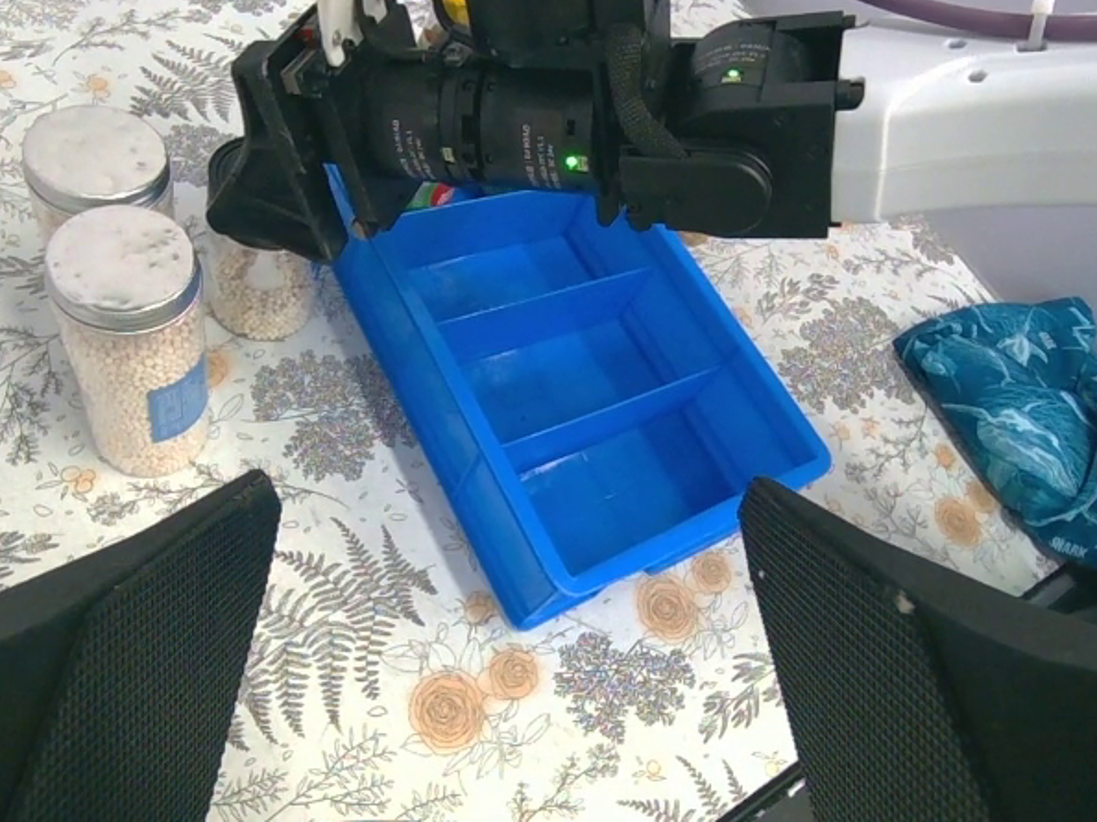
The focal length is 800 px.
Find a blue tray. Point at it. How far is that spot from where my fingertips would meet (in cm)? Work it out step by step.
Where the fingertips would meet: at (511, 487), depth ~ 14.9 cm
Blue tray: at (602, 414), depth ~ 46.6 cm
Ahead = object depth - fingertip depth = 46.6 - 14.9 = 31.7 cm
Right of the fingertips ~ 4.9 cm
Down from the fingertips ~ -0.3 cm
Straight-line distance = sqrt(ahead**2 + right**2 + down**2) = sqrt(31.7**2 + 4.9**2 + (-0.3)**2) = 32.1 cm
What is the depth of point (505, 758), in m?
0.404
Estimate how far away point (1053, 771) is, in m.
0.063
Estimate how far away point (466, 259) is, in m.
0.566
